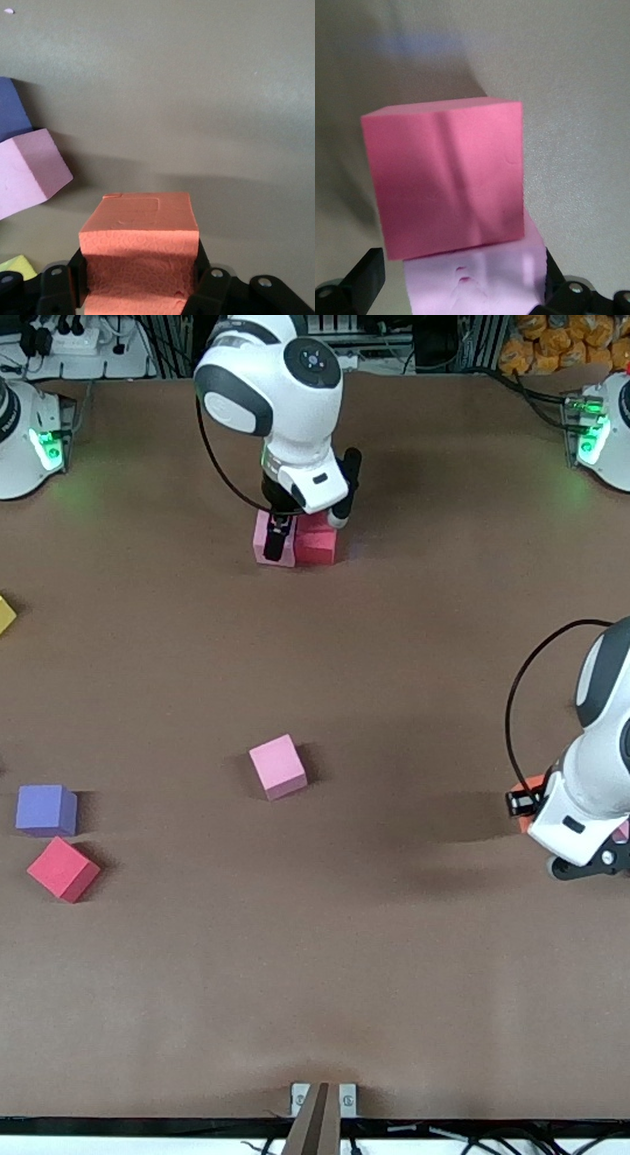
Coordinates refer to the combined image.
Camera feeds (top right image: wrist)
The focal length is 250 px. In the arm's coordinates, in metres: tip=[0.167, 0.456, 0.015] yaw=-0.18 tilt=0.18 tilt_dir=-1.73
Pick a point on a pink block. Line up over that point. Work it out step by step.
Pink block: pixel (474, 286)
Where the gripper would land: (459, 250)
Offset right in the picture ≈ 0.010 m
Offset up in the picture ≈ 0.014 m (measured parallel to the ground, though from here the point appears below the landing spot)
Picture right, in the arm's axes = (cos(yaw), sin(yaw)) = (cos(-0.18), sin(-0.18)) = (0.984, -0.179)
Picture up, in the arm's axes = (-sin(yaw), cos(yaw)) = (0.179, 0.984)
Move = offset right * picture right + offset up * picture up = 0.010 * (0.984, -0.179) + 0.014 * (0.179, 0.984) = (0.012, 0.012) m
Target = tip + move = (0.167, 0.456) + (0.012, 0.012) = (0.179, 0.468) m
Length of the move = sqrt(0.012^2 + 0.012^2) = 0.017 m
Lined up already (within 0.02 m)? 0.017 < 0.02, so yes
